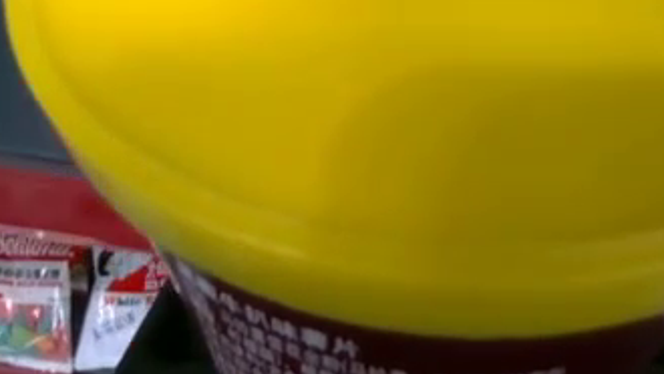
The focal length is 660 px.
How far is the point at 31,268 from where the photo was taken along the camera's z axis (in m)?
0.715

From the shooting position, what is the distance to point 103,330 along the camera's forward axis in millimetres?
696

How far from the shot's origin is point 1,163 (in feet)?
1.103

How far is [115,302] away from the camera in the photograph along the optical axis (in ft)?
2.291

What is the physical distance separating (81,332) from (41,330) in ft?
0.137

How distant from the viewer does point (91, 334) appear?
698 millimetres

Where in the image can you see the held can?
[461, 67]

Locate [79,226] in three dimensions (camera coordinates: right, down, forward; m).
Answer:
(-0.132, 0.021, 0.346)

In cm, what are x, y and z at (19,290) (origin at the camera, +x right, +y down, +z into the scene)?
(-33.8, 11.3, 71.1)

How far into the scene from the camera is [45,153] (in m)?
0.338

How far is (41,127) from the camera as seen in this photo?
34.9 centimetres

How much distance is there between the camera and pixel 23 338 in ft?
2.296
